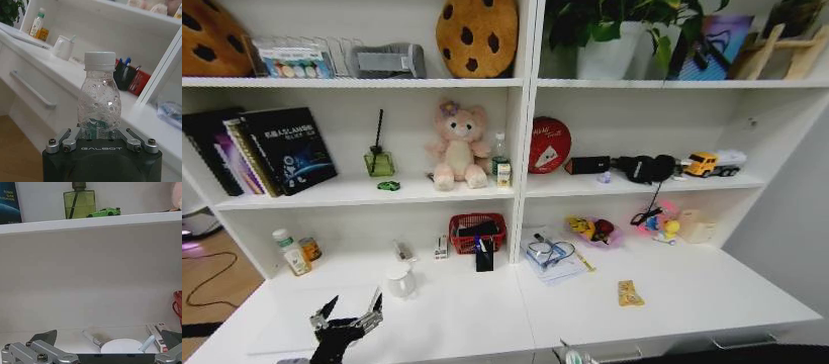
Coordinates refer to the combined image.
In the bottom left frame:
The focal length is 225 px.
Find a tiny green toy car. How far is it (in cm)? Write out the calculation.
Position in the image: (104, 212)
Edge pixels: (90, 213), (120, 211)
Size in the image = sqrt((120 - 90)^2 + (213 - 211)^2) = 30 px
Real size ≈ 6.8 cm
Distance = focal length * real size / size in the image = 225 * 6.8 / 30 = 51.0 cm
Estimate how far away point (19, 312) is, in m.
0.76
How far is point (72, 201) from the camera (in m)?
0.64
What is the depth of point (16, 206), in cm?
65.9
